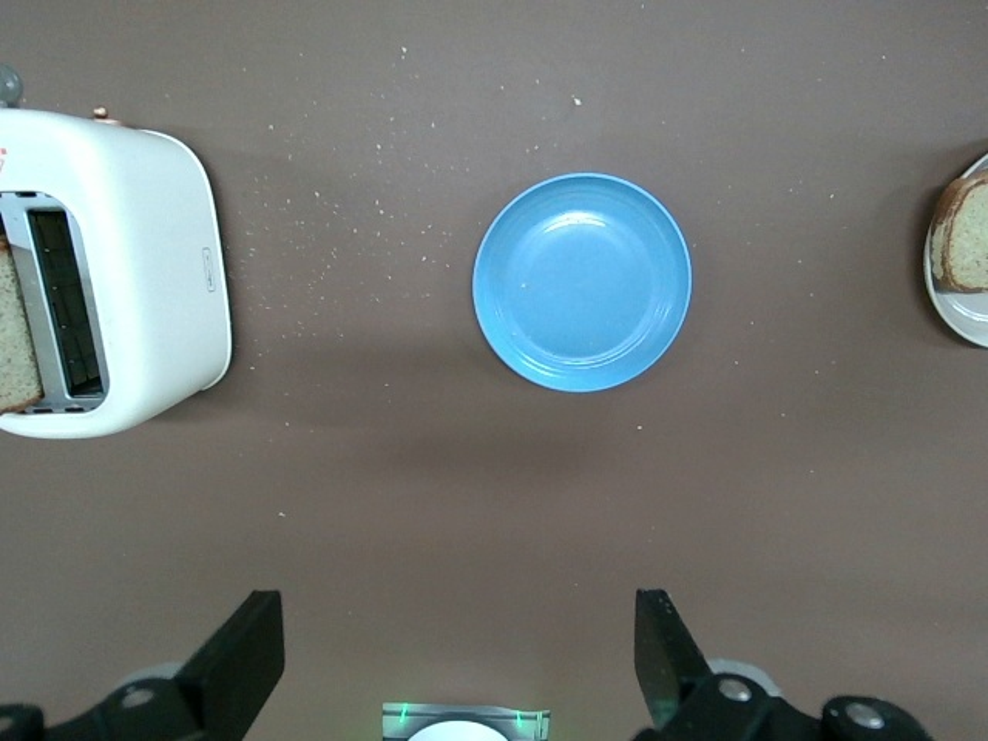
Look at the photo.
Input: If you stood behind the camera looking the way it points, which hand would be on the side of the toaster: right or left? Format: JSON
Output: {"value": "left"}
Input: If arms enter from the left and right edges of the photo and the nearer arm always does the grasp, should the right arm take the toaster? Format: JSON
Output: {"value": "no"}
